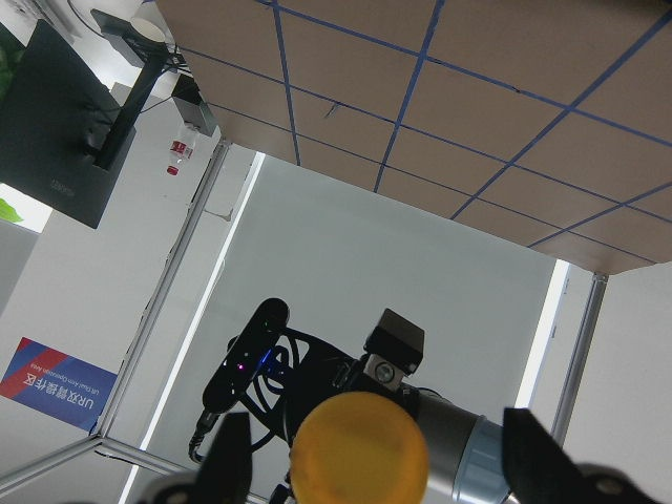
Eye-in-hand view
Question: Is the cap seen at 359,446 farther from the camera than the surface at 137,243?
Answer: No.

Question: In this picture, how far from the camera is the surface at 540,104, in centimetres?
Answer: 76.1 cm.

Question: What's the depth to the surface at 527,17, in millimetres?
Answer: 598 mm.

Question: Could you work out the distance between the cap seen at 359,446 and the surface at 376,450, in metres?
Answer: 0.005 m.

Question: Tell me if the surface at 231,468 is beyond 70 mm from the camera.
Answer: Yes.

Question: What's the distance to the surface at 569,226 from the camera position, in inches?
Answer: 46.7 in.

